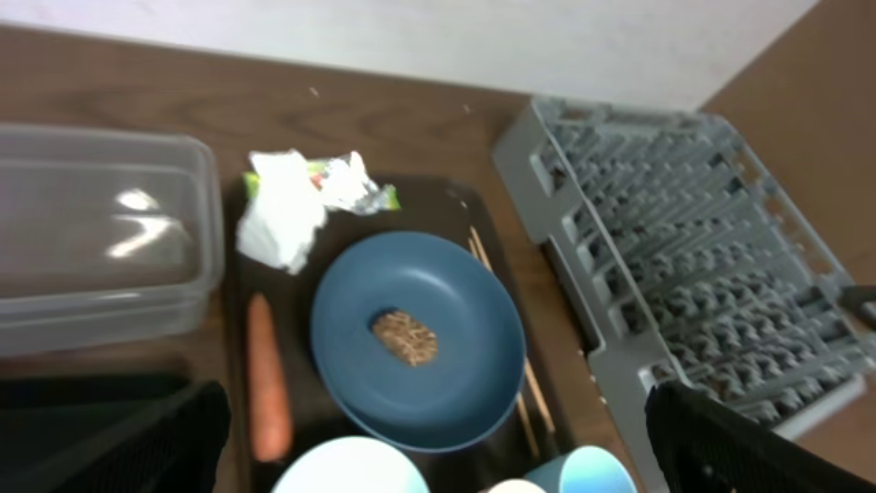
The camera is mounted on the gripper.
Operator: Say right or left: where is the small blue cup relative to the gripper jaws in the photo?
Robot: Right.
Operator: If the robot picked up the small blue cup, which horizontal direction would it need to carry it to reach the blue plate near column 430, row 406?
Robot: Left.
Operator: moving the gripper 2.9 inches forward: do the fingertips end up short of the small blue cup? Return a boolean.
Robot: True
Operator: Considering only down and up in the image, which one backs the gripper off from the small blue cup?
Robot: Up.
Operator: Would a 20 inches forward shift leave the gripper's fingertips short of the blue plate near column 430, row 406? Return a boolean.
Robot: False
